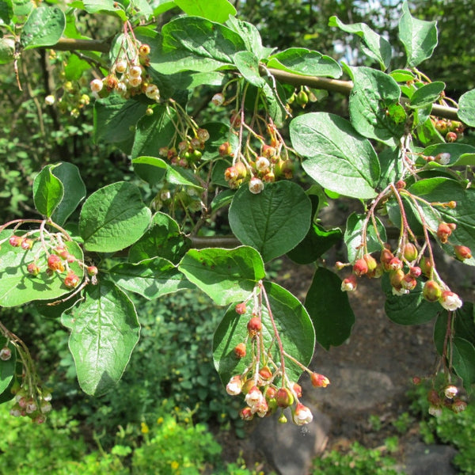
distance from camera to the oval green leaf @ [286, 328]?
[a] 182 mm
[b] 288 mm
b
I'm about to grab the green leaf @ [102, 336]. How wide is it?
[a] 31 mm
[b] 12 mm
[c] 20 mm
a
What would you say the width of the oval green leaf @ [286, 328] is?
[a] 39 mm
[b] 62 mm
[c] 15 mm
[d] 24 mm
a
How far is the oval green leaf @ [286, 328] away from the green leaf @ [102, 336]?
[a] 113 mm
[b] 73 mm
b
Determine the length of the green leaf @ [102, 336].
[a] 67 mm
[b] 45 mm
b
